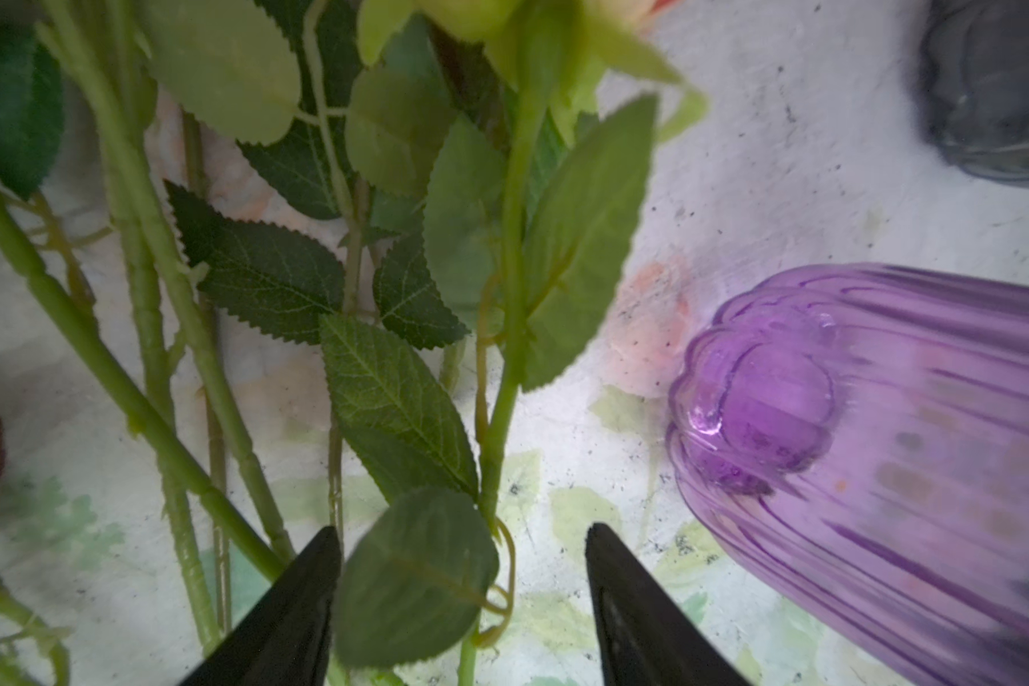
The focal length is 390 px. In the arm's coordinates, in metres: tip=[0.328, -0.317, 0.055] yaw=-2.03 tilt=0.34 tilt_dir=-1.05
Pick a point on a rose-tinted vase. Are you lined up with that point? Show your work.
Rose-tinted vase: pixel (836, 334)
Where the gripper would land: (469, 550)
Error right in the image ≈ 0.101 m
Error up in the image ≈ 0.046 m
Image right, in the arm's axes = (cos(yaw), sin(yaw)) = (cos(-2.03), sin(-2.03)) = (-0.443, -0.896)
Image up, in the arm's axes = (-sin(yaw), cos(yaw)) = (0.896, -0.443)
Move = error right × image right + error up × image up = 0.101 × (-0.443, -0.896) + 0.046 × (0.896, -0.443) = (-0.004, -0.111) m
Target = tip + move = (0.328, -0.317) + (-0.004, -0.111) = (0.324, -0.428) m
Length of the move = √((-0.004)² + (-0.111)²) = 0.111 m
Lined up (within 0.02 m)? 0.111 ≥ 0.02, so no
